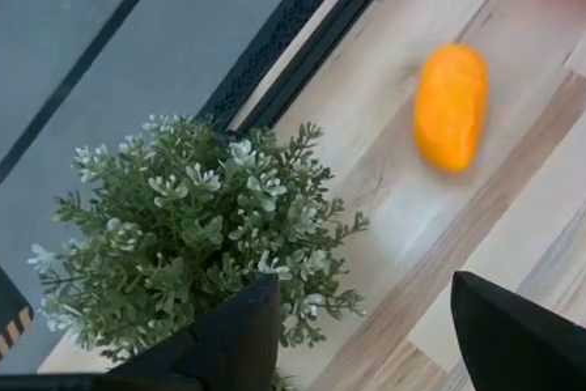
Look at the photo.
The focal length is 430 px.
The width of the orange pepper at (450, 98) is 5.7 cm.
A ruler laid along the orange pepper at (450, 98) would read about 10.7 cm.
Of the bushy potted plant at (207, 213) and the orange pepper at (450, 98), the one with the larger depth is the orange pepper.
